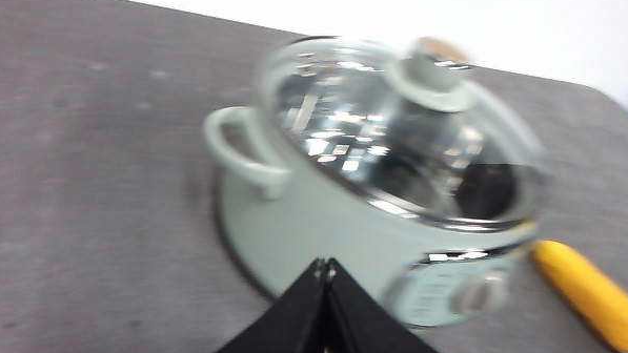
Question: Would cropping away the left half of this picture keep the yellow corn in view?
Answer: Yes.

Question: Name the side of the yellow corn where the lid isn't, left or right.
Answer: Right.

Question: If you index the photo as a matrix with rows counted from the top, does the lid sit in a later row than the yellow corn?
Answer: No.

Question: After a horizontal flip (left swapped with right), which half of the image would the lid be in, left or right?
Answer: Left.

